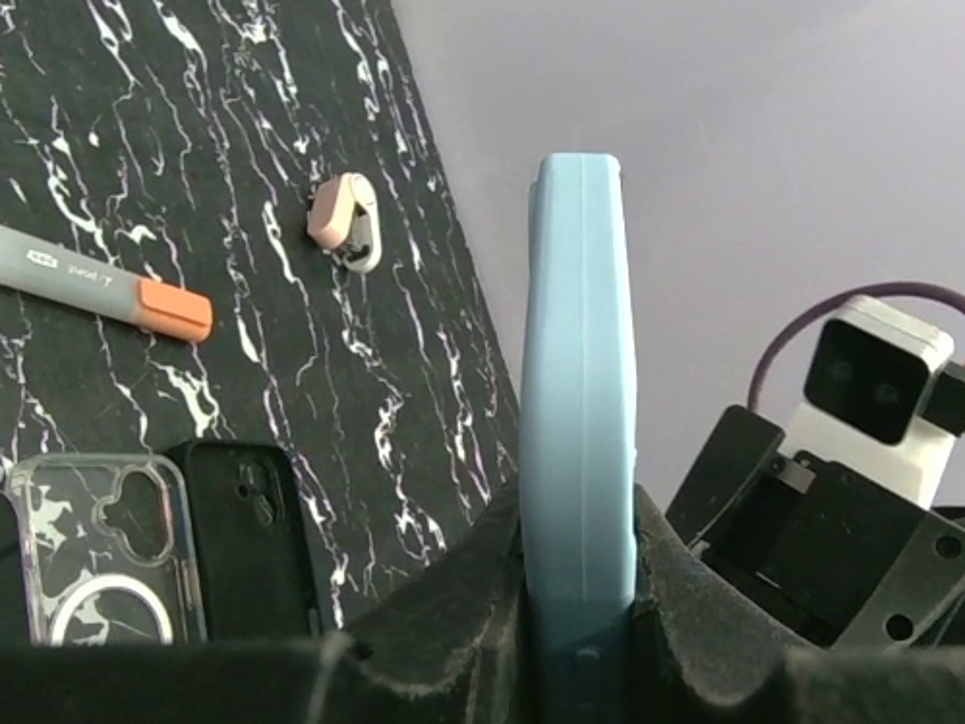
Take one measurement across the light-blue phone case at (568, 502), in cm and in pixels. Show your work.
True span ≈ 1.3 cm
Endpoints: (521, 502), (633, 502)
Span in pixels = 633 − 521 = 112 px
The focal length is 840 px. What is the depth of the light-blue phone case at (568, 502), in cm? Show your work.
Distance from the camera = focal length × true span ÷ span in pixels = 840 × 1.3 ÷ 112 = 9.8 cm
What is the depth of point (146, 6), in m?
0.459
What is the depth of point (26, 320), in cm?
33.5
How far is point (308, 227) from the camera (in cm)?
54.3
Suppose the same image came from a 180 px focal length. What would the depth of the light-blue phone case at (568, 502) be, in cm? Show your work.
Distance from the camera = focal length × true span ÷ span in pixels = 180 × 1.3 ÷ 112 = 2.1 cm
